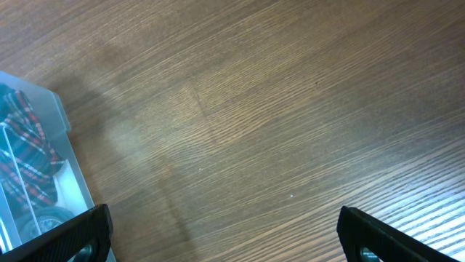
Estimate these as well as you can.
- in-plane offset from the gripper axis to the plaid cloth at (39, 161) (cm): left 22.9 and down 7.8
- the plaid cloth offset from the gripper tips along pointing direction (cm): 16.5
